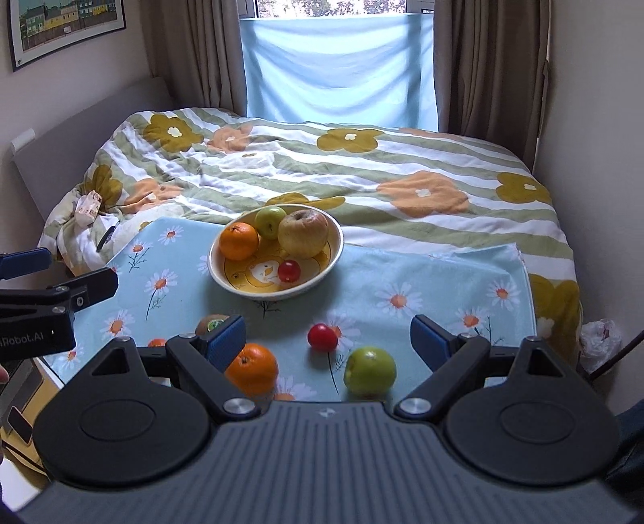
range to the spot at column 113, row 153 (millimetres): 1067
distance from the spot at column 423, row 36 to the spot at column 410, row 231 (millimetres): 1176
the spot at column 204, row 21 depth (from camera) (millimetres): 1219
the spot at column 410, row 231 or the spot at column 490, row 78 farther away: spot at column 490, row 78
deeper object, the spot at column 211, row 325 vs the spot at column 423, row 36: spot at column 423, row 36
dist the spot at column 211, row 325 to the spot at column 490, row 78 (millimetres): 1511
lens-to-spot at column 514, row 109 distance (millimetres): 1151
